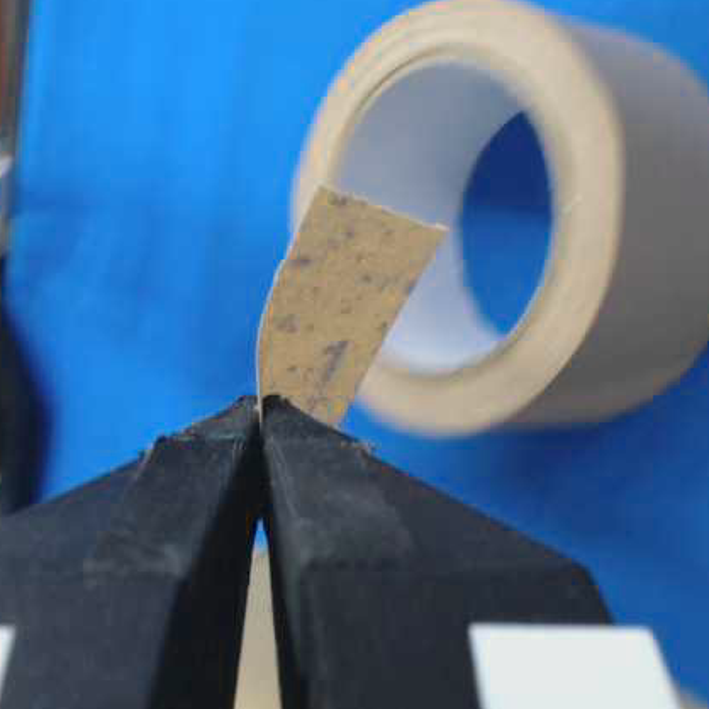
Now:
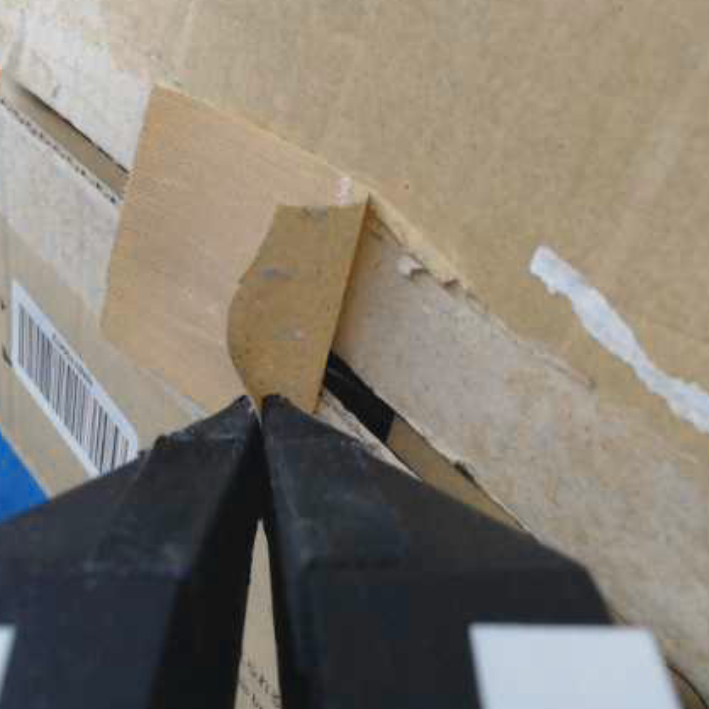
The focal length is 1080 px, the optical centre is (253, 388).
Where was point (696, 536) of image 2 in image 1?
out of view
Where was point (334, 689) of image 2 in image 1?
on the gripper
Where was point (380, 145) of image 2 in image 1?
out of view
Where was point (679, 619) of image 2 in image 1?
out of view
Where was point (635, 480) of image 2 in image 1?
out of view
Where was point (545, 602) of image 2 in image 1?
on the gripper
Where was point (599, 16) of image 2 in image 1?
out of view
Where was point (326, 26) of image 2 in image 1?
out of view
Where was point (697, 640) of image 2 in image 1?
out of view
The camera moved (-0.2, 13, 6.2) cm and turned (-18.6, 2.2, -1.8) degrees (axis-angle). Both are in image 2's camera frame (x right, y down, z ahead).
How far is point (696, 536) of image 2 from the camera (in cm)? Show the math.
Match in image 1: out of view, so can't triangulate
Estimated depth ≈ 11.4 cm
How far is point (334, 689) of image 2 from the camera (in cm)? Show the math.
Match in image 1: it moves with the camera, so can't triangulate
Estimated depth ≈ 6.5 cm
